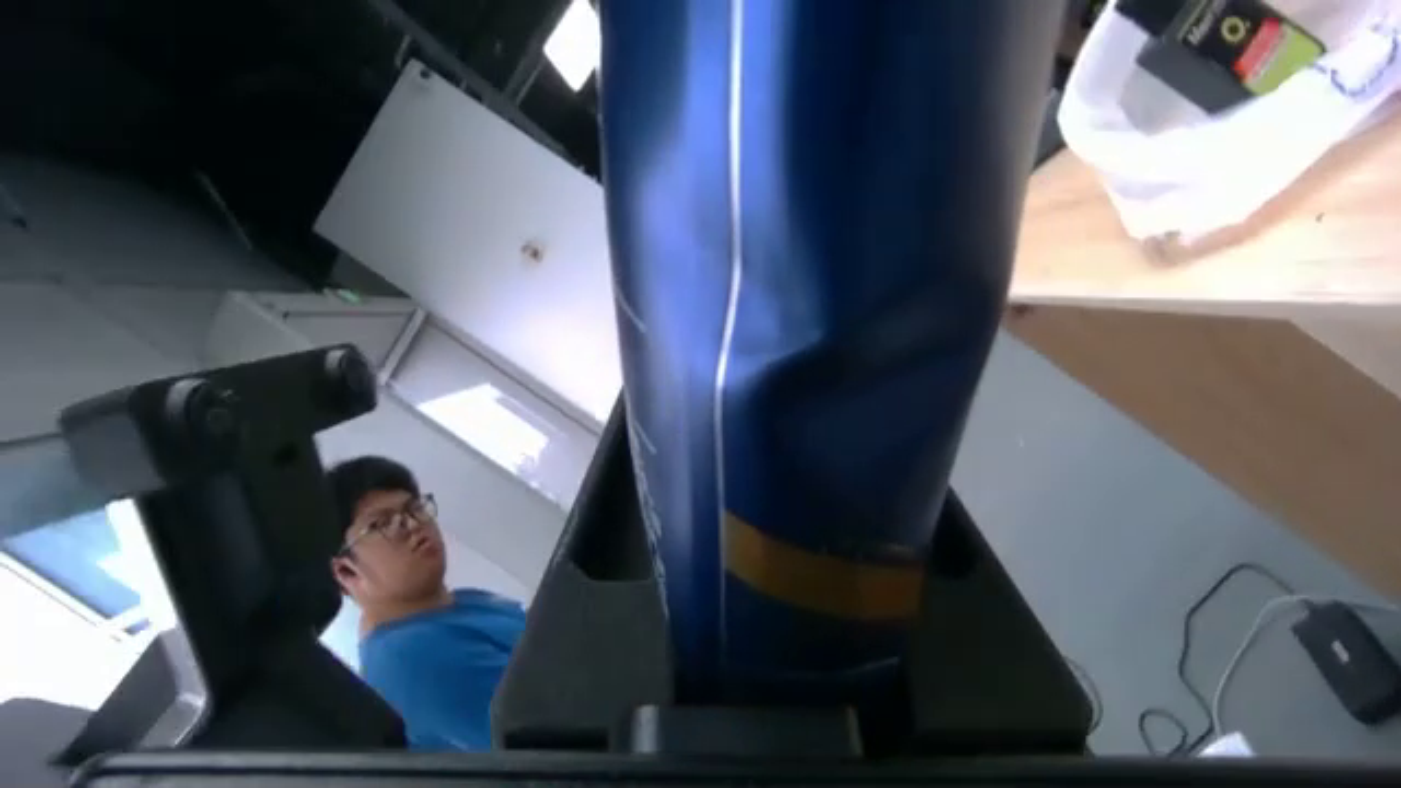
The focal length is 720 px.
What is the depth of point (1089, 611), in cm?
188.3
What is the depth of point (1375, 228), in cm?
35.8
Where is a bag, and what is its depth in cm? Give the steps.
Position in the image: (1194, 167)
Opposite edges: (1058, 120), (1373, 120)
Size in pixels = 1373 − 1058 = 315 px
Physical size ≈ 22.4 cm
Depth = focal length × physical size ÷ size in pixels = 720 × 22.4 ÷ 315 = 51.2 cm
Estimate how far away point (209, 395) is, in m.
0.18
